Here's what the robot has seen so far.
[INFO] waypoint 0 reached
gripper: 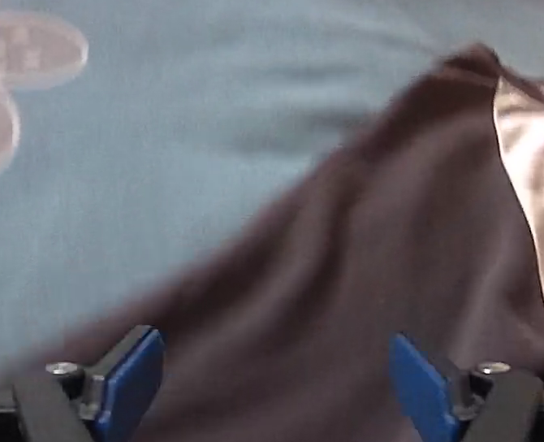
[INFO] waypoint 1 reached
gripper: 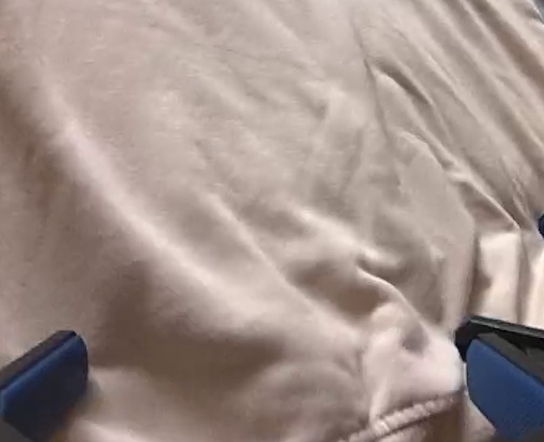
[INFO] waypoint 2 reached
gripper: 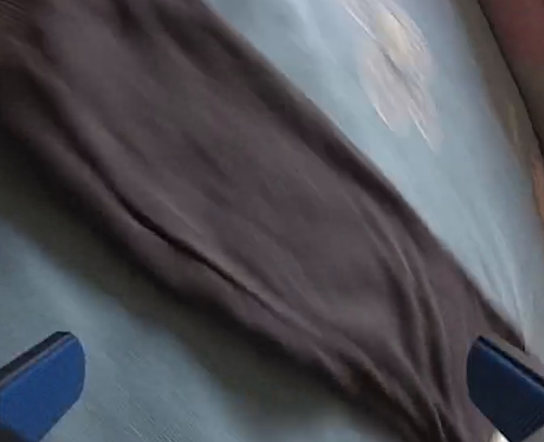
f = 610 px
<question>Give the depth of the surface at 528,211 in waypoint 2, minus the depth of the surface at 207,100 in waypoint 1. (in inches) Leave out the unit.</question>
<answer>19.4</answer>
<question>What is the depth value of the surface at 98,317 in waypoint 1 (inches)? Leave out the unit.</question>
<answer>6.1</answer>
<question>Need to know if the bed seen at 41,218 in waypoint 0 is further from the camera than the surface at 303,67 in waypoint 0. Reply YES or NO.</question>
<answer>NO</answer>
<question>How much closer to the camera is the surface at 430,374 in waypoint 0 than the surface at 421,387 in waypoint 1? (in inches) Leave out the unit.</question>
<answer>3.0</answer>
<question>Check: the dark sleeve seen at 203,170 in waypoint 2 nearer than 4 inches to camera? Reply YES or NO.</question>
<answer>NO</answer>
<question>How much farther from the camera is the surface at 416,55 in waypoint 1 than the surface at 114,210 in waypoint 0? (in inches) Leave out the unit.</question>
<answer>1.9</answer>
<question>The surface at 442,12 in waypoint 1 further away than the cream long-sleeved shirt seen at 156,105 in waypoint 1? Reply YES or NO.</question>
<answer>YES</answer>
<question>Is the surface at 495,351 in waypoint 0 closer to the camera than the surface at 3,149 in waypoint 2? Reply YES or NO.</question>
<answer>NO</answer>
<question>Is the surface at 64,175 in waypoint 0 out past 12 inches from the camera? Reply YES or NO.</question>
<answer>NO</answer>
